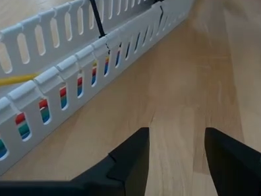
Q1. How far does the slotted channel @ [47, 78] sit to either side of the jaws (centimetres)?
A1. Best guess: 6.9 cm left.

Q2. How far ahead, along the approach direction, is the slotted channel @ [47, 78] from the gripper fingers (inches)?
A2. Around 0.4 in forward.

